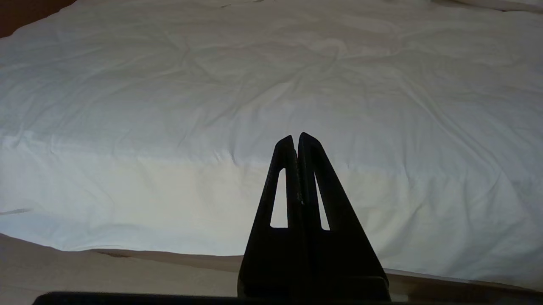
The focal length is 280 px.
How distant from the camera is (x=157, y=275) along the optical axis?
0.80 meters

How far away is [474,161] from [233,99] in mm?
340

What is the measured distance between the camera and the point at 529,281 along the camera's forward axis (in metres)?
0.44

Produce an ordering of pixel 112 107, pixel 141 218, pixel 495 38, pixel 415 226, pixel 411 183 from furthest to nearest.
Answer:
pixel 495 38 → pixel 141 218 → pixel 112 107 → pixel 415 226 → pixel 411 183

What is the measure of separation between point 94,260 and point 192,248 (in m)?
0.54

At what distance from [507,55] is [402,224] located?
1.325 ft

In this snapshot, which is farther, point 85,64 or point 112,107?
point 85,64

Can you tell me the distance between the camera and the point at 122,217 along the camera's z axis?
19.66 inches

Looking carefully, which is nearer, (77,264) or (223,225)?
(223,225)

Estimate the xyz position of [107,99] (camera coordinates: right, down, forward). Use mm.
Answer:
(-268, -91, 445)

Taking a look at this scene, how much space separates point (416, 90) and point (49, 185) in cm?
63.9

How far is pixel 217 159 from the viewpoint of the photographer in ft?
1.25

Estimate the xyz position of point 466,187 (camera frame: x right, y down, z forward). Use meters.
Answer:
(0.245, 0.041, 0.349)

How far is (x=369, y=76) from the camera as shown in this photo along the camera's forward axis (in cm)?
47.0

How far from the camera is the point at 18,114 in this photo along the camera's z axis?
0.44 meters

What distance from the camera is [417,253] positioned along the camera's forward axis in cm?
43.3

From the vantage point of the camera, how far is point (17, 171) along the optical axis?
463mm

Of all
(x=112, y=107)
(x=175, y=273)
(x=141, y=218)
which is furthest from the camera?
(x=175, y=273)

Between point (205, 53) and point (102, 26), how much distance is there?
32.1cm

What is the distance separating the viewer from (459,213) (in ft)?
1.21

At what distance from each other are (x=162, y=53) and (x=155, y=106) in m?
0.19

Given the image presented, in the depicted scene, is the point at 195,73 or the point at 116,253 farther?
the point at 116,253

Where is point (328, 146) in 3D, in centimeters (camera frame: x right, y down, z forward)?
(7.5, -1.2, 37.5)
